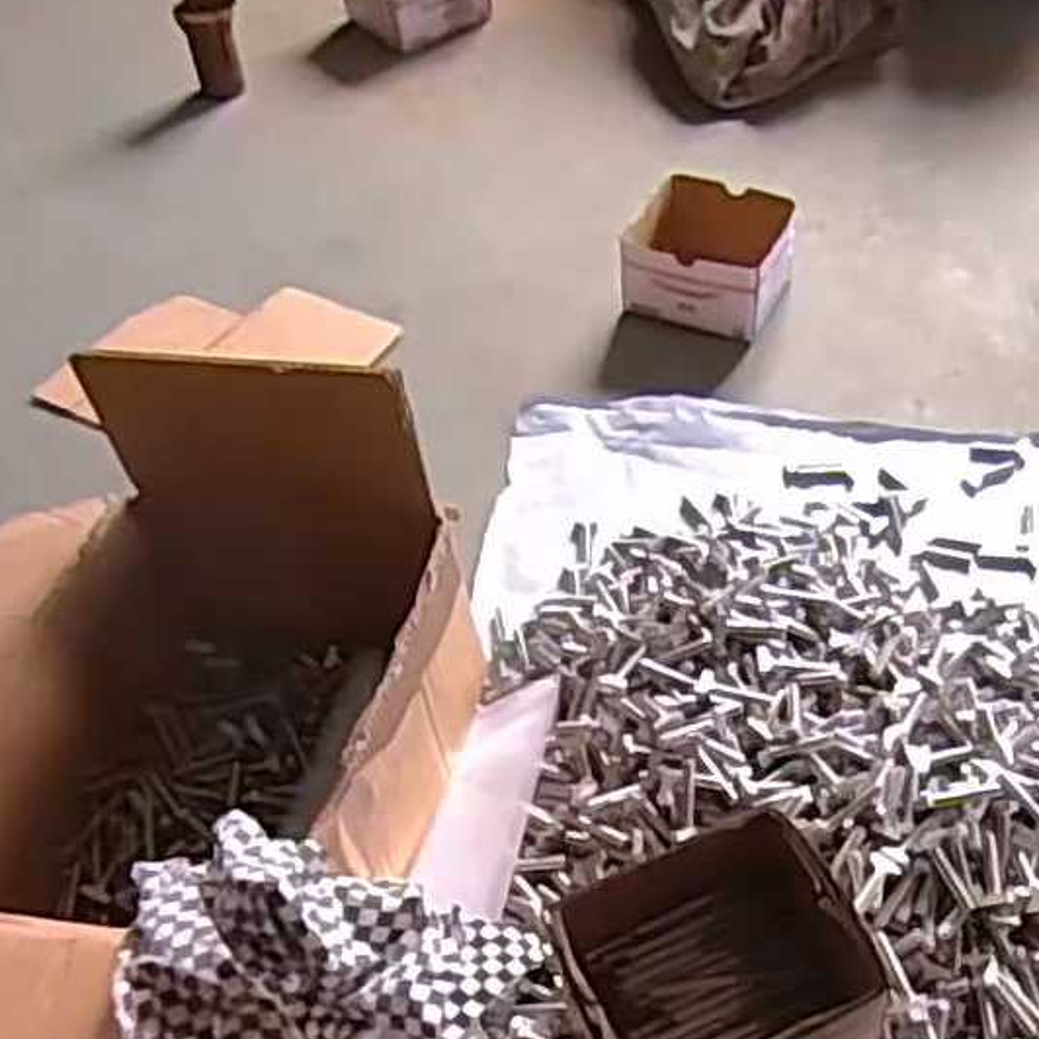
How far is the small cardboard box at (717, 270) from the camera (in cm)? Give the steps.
Edge pixels: (621, 236), (790, 278)
Real size ≈ 18.3 cm
Size in pixels = √((790 - 621)² + (278 - 236)²) = 174 px
Focal length ≈ 1200 px
Distance = focal length · real size / size in pixels = 1200 · 18.3 / 174 = 126.2 cm
